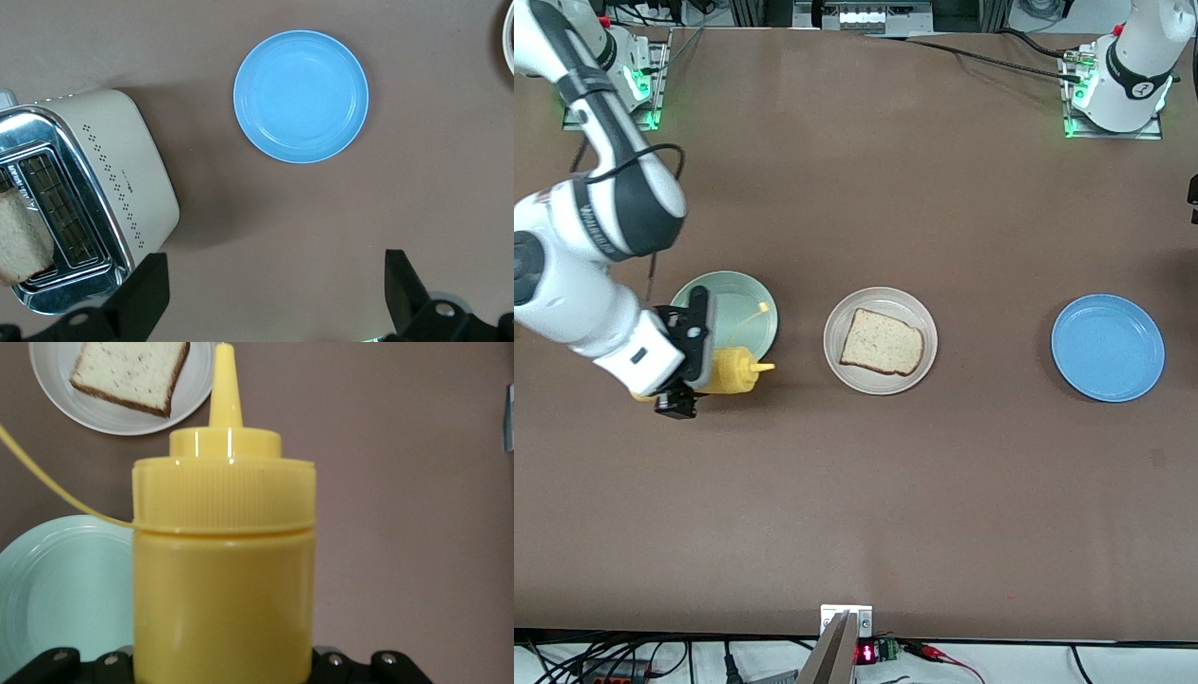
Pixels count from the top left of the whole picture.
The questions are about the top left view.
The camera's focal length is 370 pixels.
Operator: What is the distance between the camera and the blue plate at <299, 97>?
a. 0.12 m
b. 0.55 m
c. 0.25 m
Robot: b
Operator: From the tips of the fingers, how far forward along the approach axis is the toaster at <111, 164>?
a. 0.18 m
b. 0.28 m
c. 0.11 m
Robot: b
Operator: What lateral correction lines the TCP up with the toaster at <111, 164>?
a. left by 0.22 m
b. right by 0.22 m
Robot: a
